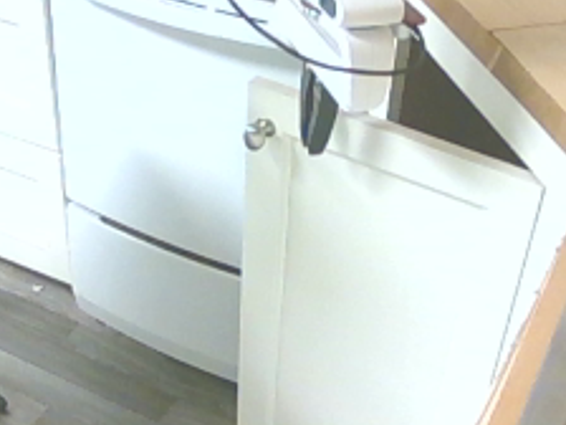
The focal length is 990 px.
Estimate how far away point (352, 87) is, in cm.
87.9
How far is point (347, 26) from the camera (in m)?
0.86
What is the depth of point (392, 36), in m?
0.88
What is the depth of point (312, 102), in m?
0.99
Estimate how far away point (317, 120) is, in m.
0.99
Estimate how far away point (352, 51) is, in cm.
86.4
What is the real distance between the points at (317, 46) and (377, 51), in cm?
9.0
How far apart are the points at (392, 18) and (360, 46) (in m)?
0.04
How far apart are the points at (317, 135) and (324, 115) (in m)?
0.03
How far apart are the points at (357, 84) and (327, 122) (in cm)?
12.5
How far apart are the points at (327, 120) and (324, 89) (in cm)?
4.1
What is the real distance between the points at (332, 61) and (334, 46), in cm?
1.4
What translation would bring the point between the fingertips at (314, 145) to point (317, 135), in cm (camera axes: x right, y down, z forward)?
0.1, -0.9, -2.0
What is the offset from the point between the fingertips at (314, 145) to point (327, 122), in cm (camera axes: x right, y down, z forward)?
1.1, -2.1, -2.9
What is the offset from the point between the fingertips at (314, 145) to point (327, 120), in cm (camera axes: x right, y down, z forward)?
1.1, -2.4, -3.2
